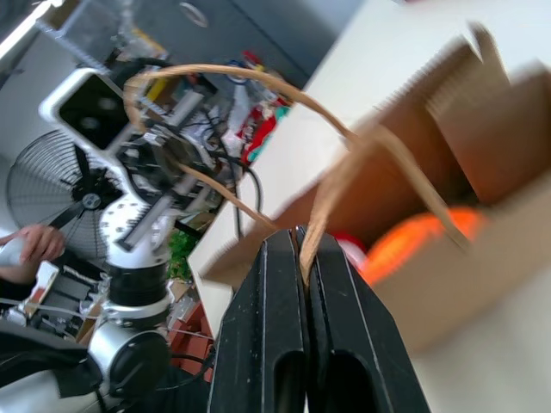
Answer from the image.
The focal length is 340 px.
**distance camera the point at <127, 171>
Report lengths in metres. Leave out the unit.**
0.228

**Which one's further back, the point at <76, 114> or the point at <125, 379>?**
point at <125, 379>

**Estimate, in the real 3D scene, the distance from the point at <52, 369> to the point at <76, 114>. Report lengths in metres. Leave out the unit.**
0.265

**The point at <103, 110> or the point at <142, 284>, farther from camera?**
point at <142, 284>

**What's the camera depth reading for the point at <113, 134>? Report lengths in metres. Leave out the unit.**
0.225

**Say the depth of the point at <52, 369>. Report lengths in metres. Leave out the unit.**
0.331

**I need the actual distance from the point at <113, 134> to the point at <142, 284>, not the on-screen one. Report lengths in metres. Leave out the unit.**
0.166

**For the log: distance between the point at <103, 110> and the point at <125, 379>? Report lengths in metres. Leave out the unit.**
0.251

